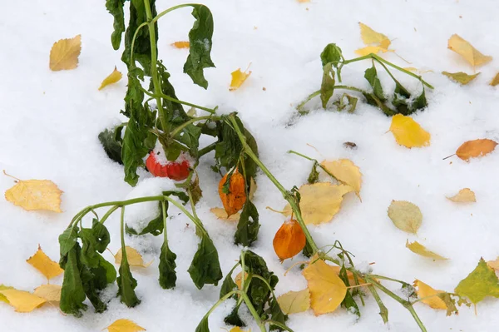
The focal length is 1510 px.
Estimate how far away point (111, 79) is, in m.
1.705
